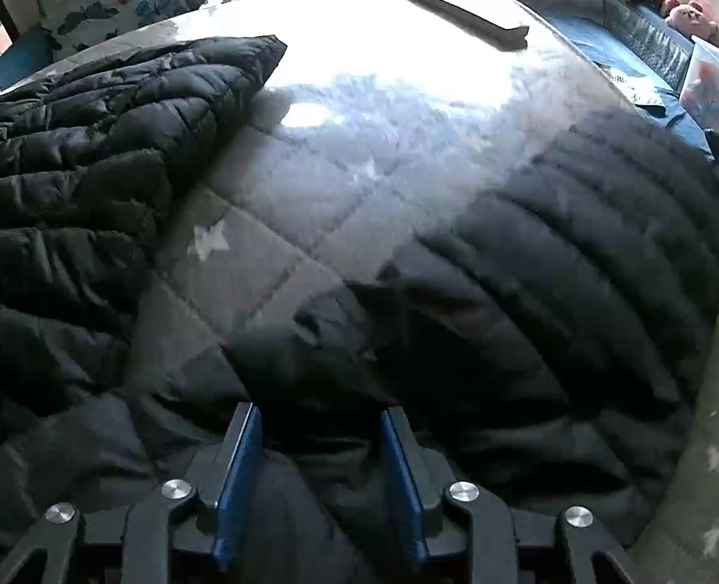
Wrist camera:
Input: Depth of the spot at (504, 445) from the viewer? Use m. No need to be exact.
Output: 0.11
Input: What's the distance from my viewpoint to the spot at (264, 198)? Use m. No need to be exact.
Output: 0.20
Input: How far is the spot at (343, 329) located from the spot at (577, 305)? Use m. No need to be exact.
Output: 0.08
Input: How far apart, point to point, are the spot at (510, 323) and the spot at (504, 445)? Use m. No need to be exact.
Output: 0.04
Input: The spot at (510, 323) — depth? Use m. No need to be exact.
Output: 0.12
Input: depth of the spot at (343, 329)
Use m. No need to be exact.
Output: 0.13
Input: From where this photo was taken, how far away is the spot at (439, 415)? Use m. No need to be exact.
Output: 0.12
